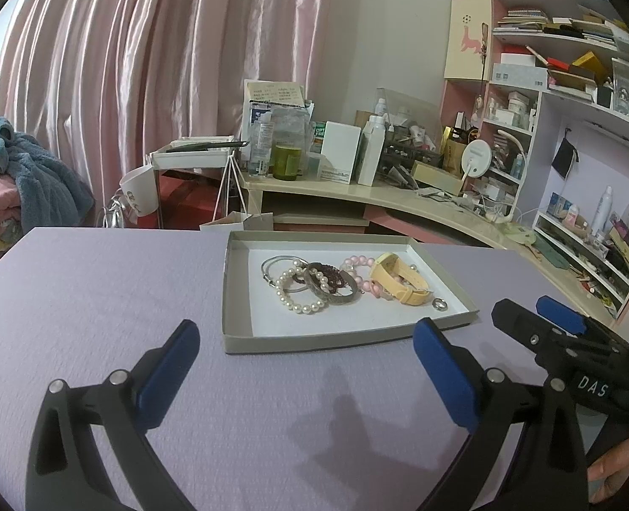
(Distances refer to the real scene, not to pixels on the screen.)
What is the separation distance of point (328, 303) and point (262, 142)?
51.7cm

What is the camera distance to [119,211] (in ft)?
2.038

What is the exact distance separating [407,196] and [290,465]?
84.0 cm

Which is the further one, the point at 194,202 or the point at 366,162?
the point at 366,162

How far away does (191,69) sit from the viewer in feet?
2.194

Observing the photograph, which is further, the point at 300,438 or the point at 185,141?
the point at 185,141

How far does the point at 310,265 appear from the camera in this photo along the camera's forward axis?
321 millimetres

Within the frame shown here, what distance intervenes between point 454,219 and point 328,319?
63.3cm

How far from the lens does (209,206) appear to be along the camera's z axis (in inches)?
25.25

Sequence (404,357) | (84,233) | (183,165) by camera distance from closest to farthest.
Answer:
(404,357)
(84,233)
(183,165)

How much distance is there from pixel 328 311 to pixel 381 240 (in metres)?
0.182

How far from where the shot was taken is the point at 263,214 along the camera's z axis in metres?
0.669

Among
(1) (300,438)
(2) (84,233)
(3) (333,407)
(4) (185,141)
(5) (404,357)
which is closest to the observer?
(1) (300,438)

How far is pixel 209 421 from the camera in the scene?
0.498 feet

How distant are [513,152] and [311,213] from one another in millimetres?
875

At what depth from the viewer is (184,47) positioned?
64.0 cm

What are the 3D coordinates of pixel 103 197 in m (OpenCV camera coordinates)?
(-0.856, -0.231, 0.780)

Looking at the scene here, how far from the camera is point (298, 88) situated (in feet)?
2.442

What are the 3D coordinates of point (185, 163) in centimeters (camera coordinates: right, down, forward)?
(-30.8, -22.1, 54.2)

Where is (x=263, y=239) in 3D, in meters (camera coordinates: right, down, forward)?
(-0.072, -0.023, 0.362)

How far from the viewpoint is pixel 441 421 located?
173 mm

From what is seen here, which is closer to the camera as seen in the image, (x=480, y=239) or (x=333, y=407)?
(x=333, y=407)

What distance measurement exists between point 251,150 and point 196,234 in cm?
38.5
